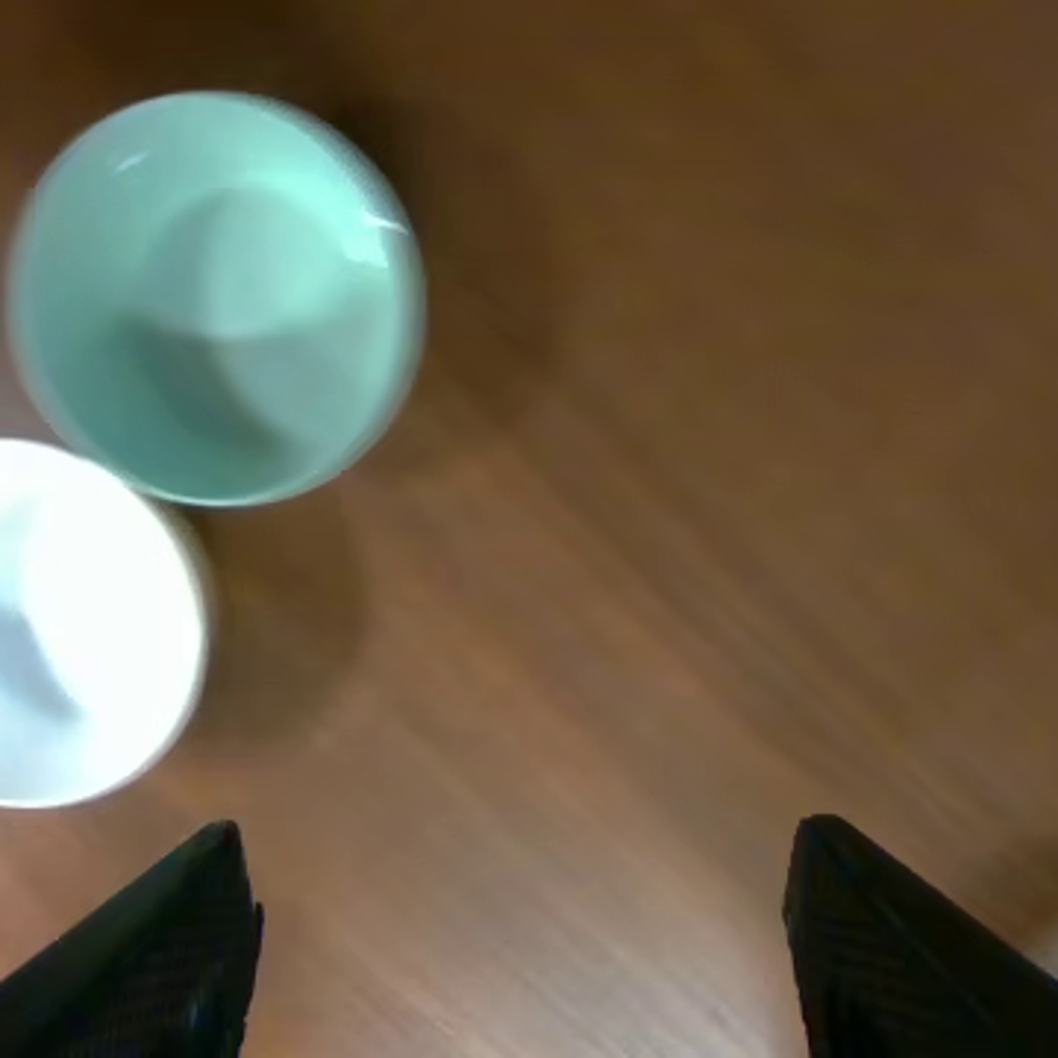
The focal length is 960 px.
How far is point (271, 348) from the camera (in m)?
0.329
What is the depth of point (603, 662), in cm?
34.4
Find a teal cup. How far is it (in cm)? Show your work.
Position in the image: (213, 268)
Opposite edges: (7, 298), (421, 298)
Size in pixels = 421 - 7 = 414 px
Real size ≈ 12.7 cm
Distance from the camera = focal length · real size / size in pixels = 960 · 12.7 / 414 = 29.4 cm
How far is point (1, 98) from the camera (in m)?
0.322
